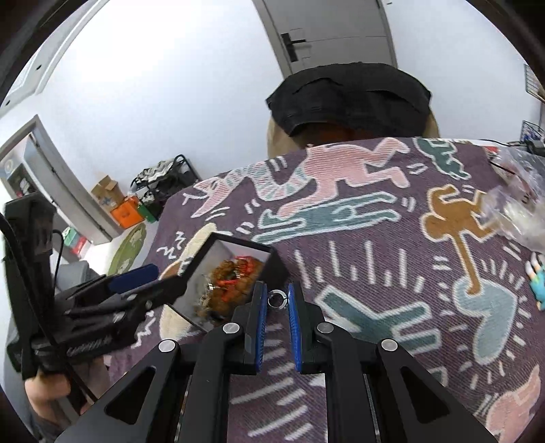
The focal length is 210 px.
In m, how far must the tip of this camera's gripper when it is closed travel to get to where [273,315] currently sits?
0.12

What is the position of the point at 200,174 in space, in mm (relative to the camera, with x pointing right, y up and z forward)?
(-723, 576, 1855)

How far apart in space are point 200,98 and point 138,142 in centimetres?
77.2

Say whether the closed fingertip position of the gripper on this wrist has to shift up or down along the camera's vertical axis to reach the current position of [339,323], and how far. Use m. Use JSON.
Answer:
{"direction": "down", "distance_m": 0.059}

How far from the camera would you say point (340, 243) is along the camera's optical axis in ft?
0.89

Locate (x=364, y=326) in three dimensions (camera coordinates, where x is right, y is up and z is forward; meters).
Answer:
(0.094, -0.098, 0.193)

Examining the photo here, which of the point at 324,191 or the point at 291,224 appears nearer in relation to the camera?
the point at 291,224

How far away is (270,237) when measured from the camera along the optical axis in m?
0.32

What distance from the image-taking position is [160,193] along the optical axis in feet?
5.71

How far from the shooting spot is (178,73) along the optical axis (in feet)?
3.65

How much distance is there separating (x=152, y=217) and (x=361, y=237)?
2.25 m

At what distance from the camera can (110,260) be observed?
6.286 feet

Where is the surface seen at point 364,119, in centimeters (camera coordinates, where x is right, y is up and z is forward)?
(24.0, 31.1, 46.9)

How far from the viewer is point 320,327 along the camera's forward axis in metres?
0.08

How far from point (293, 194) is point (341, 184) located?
8.8 cm

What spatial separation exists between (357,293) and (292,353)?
3.88 inches

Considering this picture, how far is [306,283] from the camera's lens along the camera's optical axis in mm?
251

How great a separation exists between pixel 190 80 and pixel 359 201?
5.297 feet

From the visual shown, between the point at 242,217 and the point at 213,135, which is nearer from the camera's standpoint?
the point at 242,217

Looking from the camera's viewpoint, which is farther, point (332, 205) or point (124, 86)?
point (124, 86)

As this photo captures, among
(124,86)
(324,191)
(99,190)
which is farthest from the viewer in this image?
(99,190)

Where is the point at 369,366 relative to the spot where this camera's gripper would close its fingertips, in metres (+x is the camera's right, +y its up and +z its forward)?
(0.033, -0.012, -0.068)

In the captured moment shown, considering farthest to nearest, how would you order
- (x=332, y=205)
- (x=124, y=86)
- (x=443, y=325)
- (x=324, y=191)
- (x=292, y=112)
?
1. (x=124, y=86)
2. (x=292, y=112)
3. (x=324, y=191)
4. (x=332, y=205)
5. (x=443, y=325)

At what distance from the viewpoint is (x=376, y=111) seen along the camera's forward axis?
17.18 inches

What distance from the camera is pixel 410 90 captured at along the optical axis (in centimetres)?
38.0

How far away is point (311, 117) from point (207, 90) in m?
1.27

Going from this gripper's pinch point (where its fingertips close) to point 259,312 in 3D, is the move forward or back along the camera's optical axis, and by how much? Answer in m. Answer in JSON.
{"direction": "back", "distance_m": 0.037}
